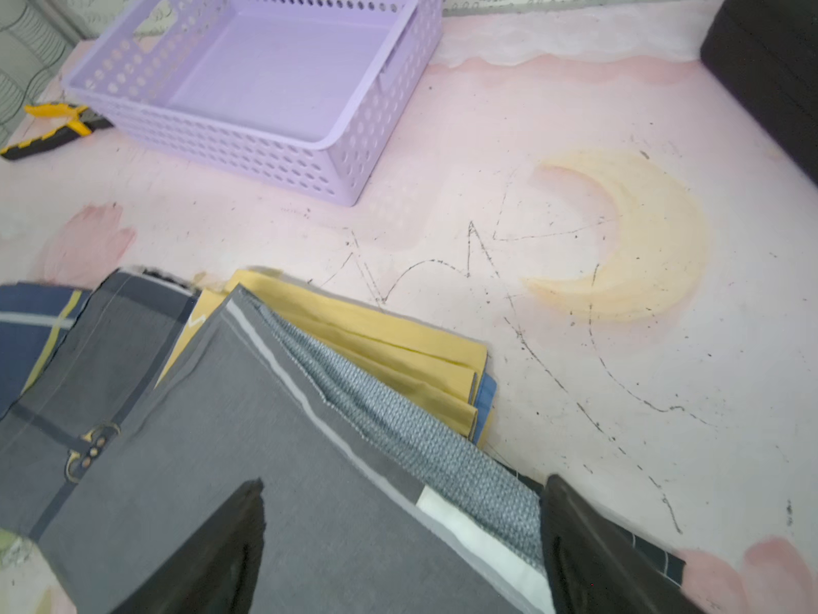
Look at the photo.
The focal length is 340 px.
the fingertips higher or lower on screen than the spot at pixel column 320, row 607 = higher
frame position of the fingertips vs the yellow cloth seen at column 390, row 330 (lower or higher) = lower
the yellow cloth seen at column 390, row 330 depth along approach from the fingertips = 167 mm
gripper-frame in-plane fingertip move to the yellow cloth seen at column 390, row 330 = left: 7 mm, down: 50 mm
